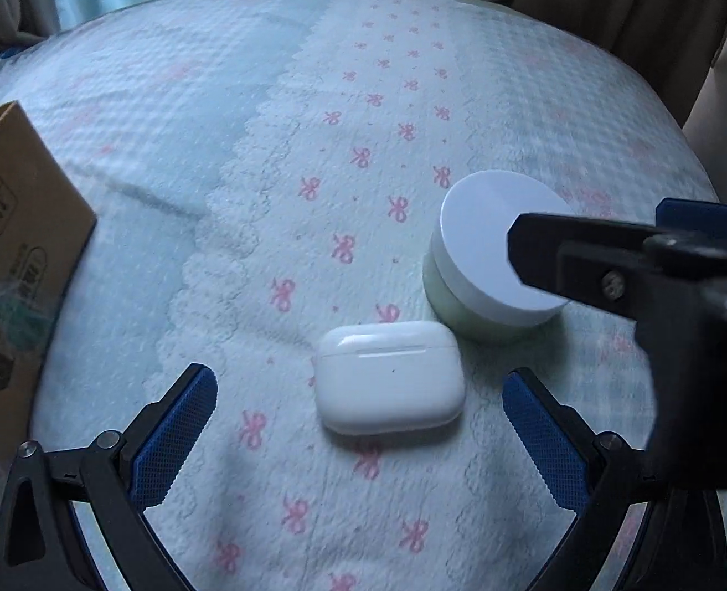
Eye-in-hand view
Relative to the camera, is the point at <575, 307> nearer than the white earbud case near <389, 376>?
No.
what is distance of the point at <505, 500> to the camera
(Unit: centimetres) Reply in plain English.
In camera coordinates, the point at <505, 500> has a depth of 11.7 cm.
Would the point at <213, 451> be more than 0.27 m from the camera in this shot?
No.
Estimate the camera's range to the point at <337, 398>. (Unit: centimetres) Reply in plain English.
The camera is separated from the point at <337, 398> by 12.0 cm.
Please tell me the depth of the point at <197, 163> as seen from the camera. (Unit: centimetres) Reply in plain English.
The z-distance from the camera to the point at <197, 163> is 17.9 cm.
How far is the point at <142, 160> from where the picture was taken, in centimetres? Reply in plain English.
The distance from the camera to the point at <142, 160> is 18.0 cm.
